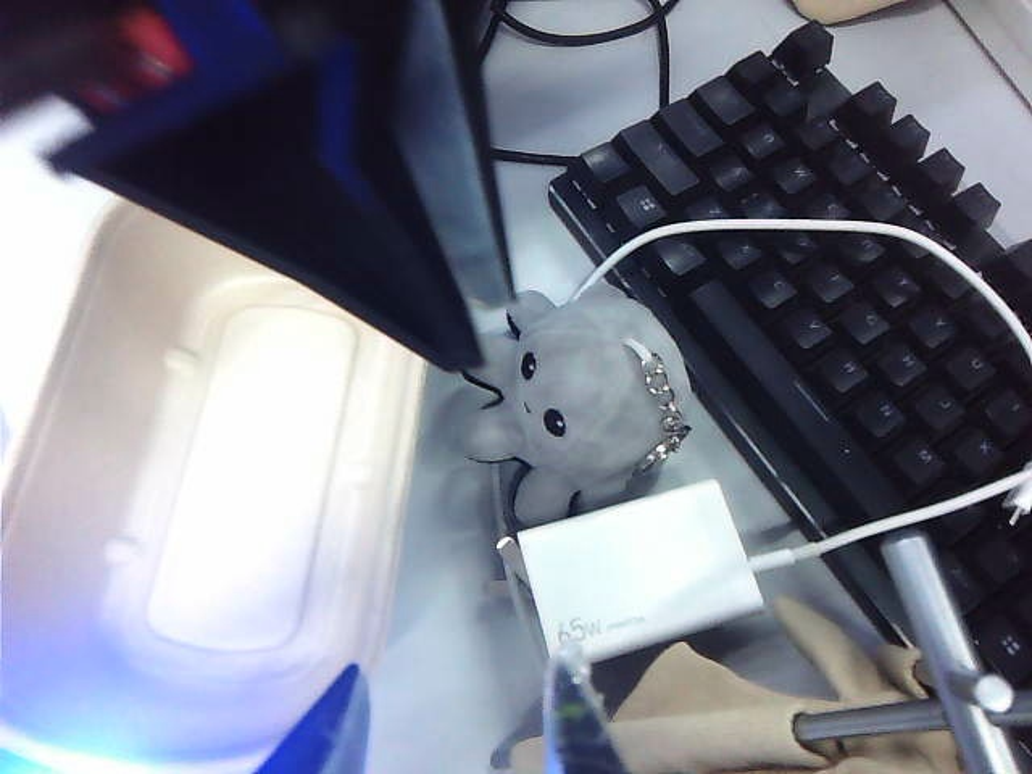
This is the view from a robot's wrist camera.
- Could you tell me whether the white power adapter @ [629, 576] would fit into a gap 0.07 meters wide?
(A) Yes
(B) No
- A
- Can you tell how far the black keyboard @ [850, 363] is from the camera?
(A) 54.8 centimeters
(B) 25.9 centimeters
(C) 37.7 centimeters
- B
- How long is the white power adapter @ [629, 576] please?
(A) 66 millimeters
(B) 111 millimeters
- A
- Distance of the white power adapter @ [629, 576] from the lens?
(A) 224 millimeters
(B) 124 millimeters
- A
